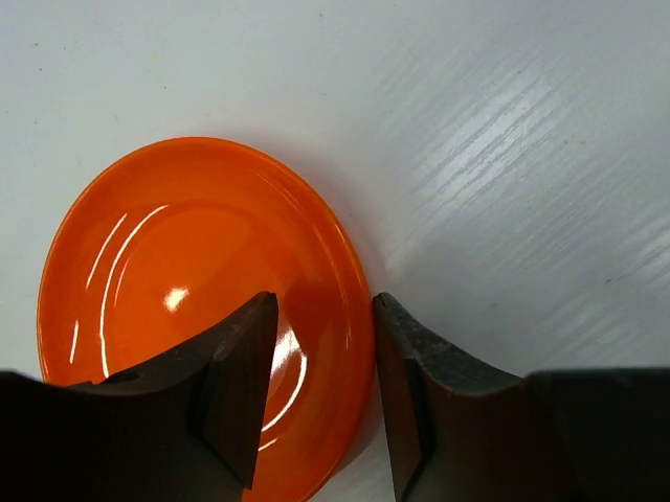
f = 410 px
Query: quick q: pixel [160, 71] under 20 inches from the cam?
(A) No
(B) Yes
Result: B
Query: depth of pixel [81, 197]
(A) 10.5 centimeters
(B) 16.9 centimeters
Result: B
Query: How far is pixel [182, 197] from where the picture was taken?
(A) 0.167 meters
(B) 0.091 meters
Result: A
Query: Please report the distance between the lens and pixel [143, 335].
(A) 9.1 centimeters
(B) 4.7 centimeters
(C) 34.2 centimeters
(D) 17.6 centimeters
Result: D
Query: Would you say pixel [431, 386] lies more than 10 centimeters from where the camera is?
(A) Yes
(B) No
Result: B
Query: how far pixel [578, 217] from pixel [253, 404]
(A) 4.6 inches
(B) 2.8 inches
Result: A
